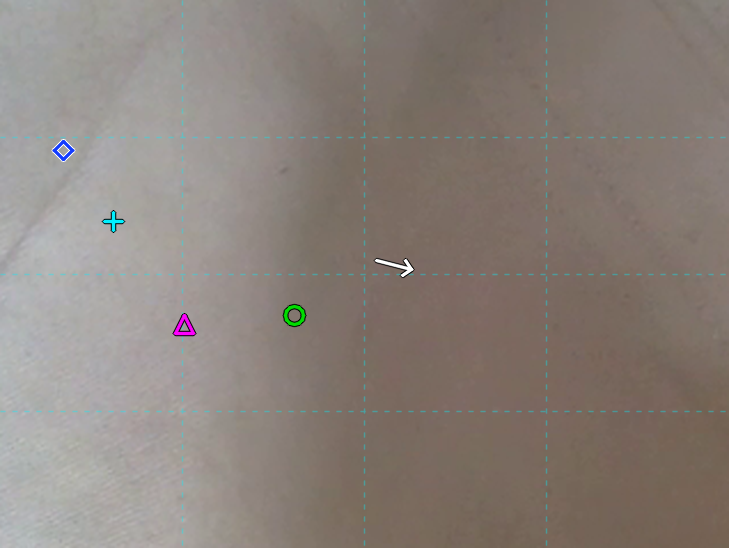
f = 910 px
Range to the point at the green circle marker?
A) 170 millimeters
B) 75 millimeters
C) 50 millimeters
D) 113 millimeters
D) 113 millimeters
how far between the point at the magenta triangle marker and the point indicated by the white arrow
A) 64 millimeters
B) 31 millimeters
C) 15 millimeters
B) 31 millimeters
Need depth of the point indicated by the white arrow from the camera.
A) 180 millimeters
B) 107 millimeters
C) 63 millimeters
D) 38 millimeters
B) 107 millimeters
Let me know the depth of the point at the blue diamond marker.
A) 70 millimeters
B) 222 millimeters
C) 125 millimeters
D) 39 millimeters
C) 125 millimeters
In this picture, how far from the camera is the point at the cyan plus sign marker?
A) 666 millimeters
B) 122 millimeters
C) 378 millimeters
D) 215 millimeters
B) 122 millimeters
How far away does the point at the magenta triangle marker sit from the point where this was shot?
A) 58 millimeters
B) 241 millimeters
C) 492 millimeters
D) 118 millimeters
D) 118 millimeters
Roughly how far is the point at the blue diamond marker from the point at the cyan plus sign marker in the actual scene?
12 millimeters
